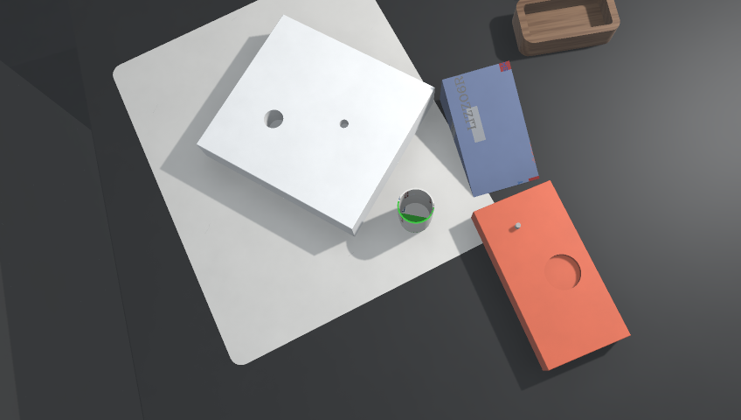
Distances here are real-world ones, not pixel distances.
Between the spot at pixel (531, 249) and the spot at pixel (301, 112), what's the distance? 316 mm.
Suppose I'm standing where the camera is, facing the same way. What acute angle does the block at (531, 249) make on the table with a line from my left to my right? 68 degrees.
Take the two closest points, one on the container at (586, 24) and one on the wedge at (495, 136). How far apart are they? 47 mm.
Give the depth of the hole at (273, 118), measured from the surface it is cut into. 30 mm.
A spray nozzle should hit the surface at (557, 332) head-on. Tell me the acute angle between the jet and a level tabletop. 90 degrees.
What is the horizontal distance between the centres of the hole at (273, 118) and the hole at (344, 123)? 86 mm.
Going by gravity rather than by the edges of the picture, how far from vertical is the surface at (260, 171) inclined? 90 degrees.
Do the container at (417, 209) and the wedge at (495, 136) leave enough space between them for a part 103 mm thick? No.
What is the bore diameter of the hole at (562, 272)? 40 mm.
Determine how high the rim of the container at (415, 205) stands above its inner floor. 50 mm.
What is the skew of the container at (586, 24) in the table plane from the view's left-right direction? 8 degrees.
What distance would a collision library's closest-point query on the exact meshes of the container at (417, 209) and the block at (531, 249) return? 46 mm.
